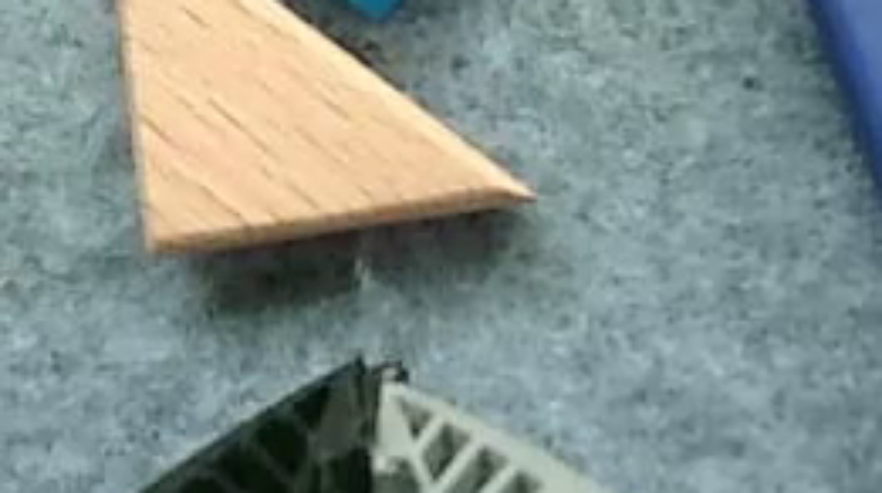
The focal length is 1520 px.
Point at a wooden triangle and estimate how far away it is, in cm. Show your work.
Position in the image: (272, 136)
Endpoints: (163, 249), (320, 37)
Size in the image = sqrt((320 - 163)**2 + (249 - 37)**2) = 264 px
Real size ~ 2.3 cm
Distance from the camera = focal length * real size / size in the image = 1520 * 2.3 / 264 = 13.2 cm
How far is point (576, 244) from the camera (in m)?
0.14
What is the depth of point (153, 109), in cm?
13.5
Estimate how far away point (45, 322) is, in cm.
14.5
